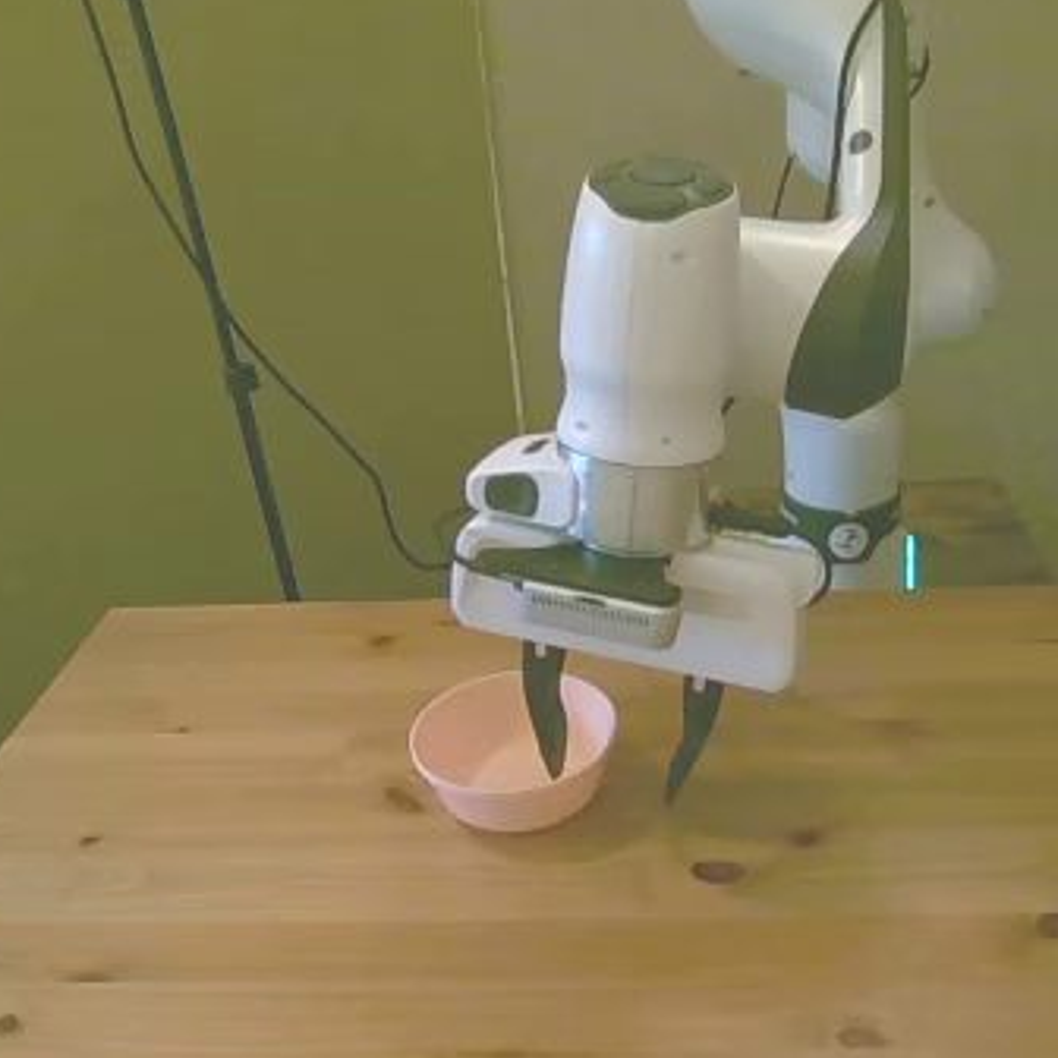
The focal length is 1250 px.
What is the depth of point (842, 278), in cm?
63.3
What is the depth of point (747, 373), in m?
0.662
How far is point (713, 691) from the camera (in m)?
0.693
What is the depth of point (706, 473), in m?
0.629
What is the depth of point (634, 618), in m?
0.678
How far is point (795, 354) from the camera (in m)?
0.646
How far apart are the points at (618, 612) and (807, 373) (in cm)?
16.0
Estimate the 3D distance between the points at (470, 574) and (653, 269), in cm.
20.7
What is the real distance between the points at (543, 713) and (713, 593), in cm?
13.8
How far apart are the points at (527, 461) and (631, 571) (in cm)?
8.0
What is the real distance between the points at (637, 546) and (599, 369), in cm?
9.0
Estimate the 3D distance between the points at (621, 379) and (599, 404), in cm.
2.0
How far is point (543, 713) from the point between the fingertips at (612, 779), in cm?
6.1
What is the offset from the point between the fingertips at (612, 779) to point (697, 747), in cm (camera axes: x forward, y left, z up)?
-4.2, -5.0, 2.1
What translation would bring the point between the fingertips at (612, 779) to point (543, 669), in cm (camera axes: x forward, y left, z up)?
-3.7, 3.8, 6.6
